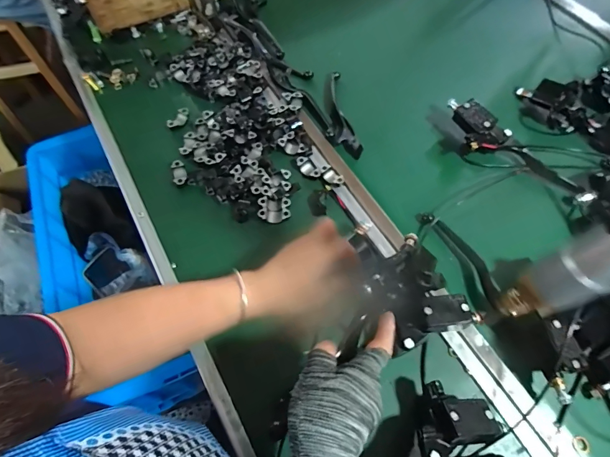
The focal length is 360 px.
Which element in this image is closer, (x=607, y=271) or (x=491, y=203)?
(x=607, y=271)

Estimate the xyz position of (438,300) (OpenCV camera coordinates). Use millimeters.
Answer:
(151, 82, 404)

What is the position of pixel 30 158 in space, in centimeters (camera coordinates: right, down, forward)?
(-56.2, -14.4, 75.0)

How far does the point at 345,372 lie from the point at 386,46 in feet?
2.076

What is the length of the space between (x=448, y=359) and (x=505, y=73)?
1.736 ft

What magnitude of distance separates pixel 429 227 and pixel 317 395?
0.300m

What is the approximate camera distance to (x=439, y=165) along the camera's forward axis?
0.565 meters

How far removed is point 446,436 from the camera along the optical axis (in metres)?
0.355

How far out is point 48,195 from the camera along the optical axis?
720mm

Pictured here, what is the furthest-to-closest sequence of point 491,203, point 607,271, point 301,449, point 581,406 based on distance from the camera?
1. point 491,203
2. point 581,406
3. point 301,449
4. point 607,271

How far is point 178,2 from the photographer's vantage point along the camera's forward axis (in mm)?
719

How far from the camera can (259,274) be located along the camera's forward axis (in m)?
0.408

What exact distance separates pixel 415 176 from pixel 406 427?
1.138ft

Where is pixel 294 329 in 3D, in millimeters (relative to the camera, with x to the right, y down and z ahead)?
(-12, 116, 414)

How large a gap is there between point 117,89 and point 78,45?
13.7 cm

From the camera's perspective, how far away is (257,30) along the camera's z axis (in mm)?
684

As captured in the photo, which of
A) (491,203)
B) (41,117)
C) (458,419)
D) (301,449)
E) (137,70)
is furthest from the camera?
(41,117)

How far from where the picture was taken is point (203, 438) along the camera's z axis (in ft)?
0.881

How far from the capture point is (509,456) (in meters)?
0.377

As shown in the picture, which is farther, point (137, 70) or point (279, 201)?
point (137, 70)

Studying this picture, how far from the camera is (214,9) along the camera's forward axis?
730 mm

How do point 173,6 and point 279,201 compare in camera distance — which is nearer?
point 279,201

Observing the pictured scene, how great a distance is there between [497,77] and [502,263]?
1.221 ft
